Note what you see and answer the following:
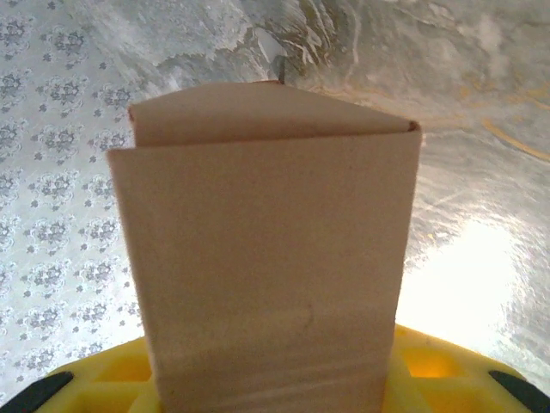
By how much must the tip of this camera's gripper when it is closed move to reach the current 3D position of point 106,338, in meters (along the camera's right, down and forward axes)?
(-0.360, 0.243, 0.609)

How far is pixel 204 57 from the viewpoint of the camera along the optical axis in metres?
0.24

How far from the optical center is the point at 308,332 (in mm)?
57

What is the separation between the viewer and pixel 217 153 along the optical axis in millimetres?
45

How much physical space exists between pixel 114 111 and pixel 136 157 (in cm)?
68.6

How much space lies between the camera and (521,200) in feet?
0.37

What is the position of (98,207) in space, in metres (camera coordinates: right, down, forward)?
(-0.350, 0.002, 0.656)

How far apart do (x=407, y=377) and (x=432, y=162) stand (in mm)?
96

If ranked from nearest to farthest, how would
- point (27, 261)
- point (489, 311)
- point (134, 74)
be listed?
point (489, 311)
point (134, 74)
point (27, 261)

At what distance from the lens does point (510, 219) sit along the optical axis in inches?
4.84

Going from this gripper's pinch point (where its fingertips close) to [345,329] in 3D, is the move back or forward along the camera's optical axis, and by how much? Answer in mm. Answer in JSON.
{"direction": "back", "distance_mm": 35}

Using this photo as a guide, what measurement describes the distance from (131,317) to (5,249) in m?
0.27

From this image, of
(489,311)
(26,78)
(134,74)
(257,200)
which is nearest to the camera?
(257,200)

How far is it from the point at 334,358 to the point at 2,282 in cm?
76.2

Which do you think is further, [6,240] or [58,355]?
[58,355]

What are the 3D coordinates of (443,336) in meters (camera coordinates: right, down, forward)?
(0.138, 0.107, 0.275)

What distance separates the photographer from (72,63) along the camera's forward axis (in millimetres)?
599

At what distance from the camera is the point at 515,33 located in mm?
79

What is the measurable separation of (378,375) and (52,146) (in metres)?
0.71

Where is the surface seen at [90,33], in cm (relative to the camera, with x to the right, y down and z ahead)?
(-29.8, -27.7, 53.3)

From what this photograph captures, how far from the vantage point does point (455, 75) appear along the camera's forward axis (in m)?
0.10

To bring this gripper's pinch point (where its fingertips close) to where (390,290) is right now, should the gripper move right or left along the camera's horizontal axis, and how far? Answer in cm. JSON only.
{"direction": "right", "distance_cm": 1.9}

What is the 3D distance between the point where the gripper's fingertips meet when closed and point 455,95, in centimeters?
8.9

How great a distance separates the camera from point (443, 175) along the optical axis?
0.440 feet

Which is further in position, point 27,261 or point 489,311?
point 27,261

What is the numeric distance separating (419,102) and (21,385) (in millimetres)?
858

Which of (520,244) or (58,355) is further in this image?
(58,355)
